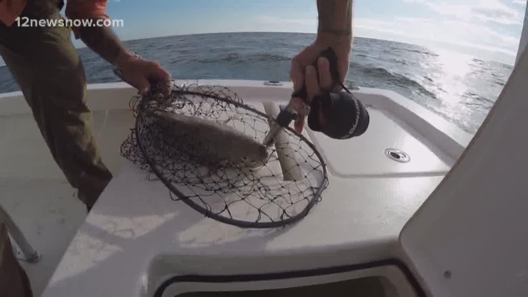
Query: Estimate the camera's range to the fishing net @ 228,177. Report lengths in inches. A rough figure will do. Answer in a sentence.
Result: Along the camera's viewing axis, the fishing net @ 228,177 is 42 inches out.
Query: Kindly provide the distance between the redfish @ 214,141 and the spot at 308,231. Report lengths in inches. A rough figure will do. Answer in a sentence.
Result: The segment joining the redfish @ 214,141 and the spot at 308,231 has a length of 14 inches.
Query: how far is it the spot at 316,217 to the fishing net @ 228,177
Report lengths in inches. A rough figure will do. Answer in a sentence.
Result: The distance of the spot at 316,217 from the fishing net @ 228,177 is about 10 inches.
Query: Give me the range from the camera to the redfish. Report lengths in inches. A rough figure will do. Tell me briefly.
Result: The depth of the redfish is 44 inches.
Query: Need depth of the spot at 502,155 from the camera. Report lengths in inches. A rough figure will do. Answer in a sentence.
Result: As far as I can tell, the spot at 502,155 is 28 inches from the camera.
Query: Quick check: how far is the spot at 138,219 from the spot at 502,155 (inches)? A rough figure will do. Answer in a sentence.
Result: The real-world distance between the spot at 138,219 and the spot at 502,155 is approximately 28 inches.
